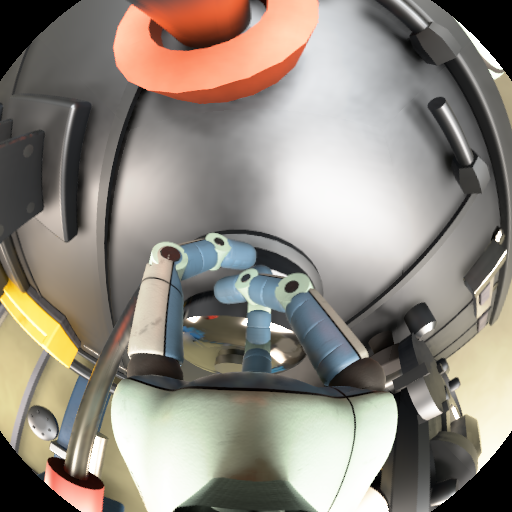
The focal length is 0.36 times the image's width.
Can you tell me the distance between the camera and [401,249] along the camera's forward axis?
0.640ft

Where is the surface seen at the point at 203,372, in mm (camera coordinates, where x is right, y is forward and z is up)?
(-155, 463, -344)

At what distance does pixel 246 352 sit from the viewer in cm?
11.5

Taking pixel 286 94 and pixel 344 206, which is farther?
pixel 344 206

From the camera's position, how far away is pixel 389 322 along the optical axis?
0.292 metres

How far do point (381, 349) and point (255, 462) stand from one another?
414 mm

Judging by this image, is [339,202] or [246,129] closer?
[246,129]

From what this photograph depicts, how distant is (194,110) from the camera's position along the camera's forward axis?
0.404 feet

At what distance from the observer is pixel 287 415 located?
2.0 cm

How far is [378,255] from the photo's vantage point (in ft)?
0.665

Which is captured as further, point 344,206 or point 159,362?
point 344,206

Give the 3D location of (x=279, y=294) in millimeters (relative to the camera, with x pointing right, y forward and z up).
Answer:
(11, 84, -18)

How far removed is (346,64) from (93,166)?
28.7 cm

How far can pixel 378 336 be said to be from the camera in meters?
0.312

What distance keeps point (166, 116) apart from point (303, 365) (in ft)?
1.714

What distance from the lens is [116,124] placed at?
113 millimetres

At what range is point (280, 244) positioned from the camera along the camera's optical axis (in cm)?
18.8

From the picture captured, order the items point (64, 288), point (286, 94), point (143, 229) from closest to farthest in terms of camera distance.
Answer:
point (286, 94)
point (143, 229)
point (64, 288)

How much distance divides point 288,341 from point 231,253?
0.332ft

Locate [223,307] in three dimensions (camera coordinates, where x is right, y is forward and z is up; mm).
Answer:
(-27, 149, -43)

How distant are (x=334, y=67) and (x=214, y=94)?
0.110 m

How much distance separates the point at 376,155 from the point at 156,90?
192 mm

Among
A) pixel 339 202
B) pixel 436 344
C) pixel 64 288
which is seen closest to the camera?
pixel 339 202
